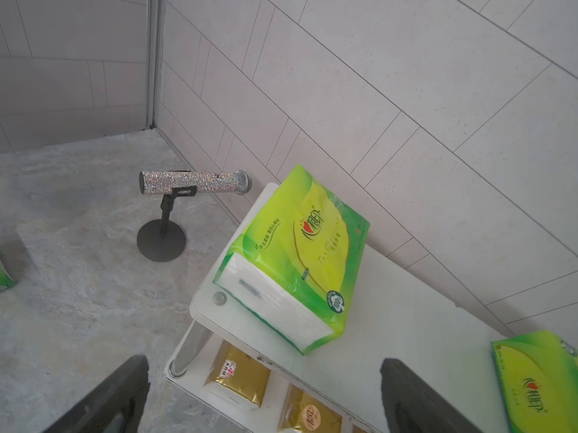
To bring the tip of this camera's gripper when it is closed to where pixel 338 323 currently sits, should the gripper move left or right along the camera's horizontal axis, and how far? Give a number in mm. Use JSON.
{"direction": "right", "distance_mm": 43}

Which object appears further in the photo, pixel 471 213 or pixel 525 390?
pixel 471 213

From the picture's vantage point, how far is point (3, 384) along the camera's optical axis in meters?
0.316

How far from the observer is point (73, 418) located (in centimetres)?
5.4

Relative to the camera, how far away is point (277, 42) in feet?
1.618

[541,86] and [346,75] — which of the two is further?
[346,75]

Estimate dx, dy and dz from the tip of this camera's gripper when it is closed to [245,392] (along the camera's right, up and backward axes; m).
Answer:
(-0.057, -0.194, -0.260)

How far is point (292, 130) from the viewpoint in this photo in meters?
0.540

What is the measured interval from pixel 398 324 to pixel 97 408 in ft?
0.982

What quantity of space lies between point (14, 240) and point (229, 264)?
0.570 meters

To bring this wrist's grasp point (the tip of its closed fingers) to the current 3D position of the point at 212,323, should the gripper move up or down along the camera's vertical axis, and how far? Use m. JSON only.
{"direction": "down", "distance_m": 0.027}

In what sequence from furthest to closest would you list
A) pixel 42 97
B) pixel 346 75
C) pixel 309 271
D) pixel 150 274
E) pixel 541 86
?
pixel 42 97 > pixel 150 274 > pixel 346 75 > pixel 541 86 > pixel 309 271

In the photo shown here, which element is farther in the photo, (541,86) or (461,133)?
(461,133)

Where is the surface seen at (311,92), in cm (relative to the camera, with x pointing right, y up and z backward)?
(4.0, 22.2, -48.8)

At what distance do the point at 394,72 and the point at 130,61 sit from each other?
2.372 feet

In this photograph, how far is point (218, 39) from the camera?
1.880ft

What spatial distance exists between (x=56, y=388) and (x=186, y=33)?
0.764 m

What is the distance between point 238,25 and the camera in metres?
0.532

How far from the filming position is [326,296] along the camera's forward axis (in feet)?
0.574

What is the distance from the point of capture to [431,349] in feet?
0.958

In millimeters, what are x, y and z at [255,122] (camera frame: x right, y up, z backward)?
(-84, 209, -593)

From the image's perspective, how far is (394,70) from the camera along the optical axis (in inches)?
15.82

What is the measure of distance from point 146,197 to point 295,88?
0.469 m

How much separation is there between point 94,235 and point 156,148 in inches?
13.99

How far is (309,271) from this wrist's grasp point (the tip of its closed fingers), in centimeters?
9.3

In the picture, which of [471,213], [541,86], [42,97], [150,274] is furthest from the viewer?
[42,97]

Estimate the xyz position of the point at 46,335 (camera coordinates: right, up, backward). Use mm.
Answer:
(-428, -195, -374)
